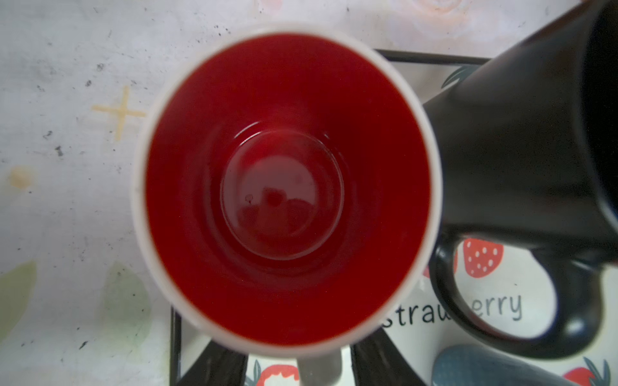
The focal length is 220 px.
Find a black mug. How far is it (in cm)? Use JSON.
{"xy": [524, 122], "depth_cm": 6.3}
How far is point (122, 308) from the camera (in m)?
0.126
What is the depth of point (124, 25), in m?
0.137
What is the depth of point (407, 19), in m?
0.164
